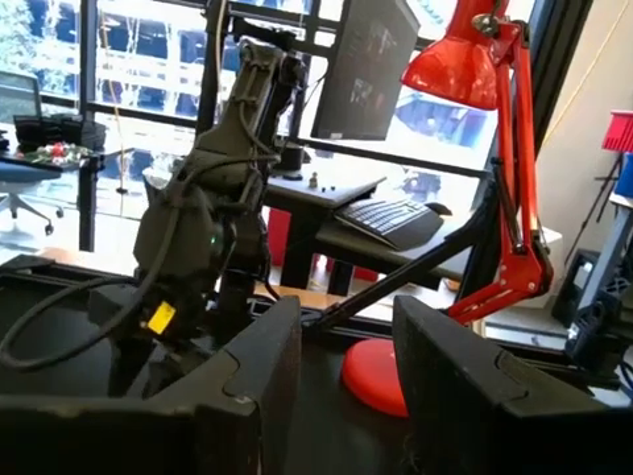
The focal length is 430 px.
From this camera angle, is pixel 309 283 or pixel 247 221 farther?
pixel 309 283

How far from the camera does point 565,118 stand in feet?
9.86

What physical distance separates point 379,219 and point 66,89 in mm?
2985

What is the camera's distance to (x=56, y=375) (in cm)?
47.7

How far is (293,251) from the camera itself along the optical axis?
1.04 metres

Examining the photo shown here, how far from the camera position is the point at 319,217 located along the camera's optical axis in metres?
1.00

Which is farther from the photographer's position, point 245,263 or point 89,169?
point 89,169

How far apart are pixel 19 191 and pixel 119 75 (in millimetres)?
1098

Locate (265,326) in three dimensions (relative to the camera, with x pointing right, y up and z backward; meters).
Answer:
(-0.010, -0.017, -0.082)

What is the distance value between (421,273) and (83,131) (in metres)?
1.92

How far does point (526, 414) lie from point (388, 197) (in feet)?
4.18

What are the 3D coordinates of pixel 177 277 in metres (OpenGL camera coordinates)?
(-0.114, -0.033, -0.344)

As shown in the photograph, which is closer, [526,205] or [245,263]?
[526,205]

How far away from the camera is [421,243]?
105.9cm

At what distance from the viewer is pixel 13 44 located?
9.491 feet

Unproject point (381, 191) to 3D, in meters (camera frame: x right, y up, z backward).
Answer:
(0.204, 0.143, -1.368)

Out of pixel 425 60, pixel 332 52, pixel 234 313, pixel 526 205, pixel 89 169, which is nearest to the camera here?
pixel 526 205

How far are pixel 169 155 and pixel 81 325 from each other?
9.471 ft

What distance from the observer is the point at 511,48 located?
1.420 ft

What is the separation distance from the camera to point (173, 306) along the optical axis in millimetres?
356

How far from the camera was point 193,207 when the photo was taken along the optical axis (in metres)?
0.34

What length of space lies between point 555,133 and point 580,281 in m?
1.04

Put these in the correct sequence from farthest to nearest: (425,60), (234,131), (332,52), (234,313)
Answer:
(332,52), (234,313), (425,60), (234,131)
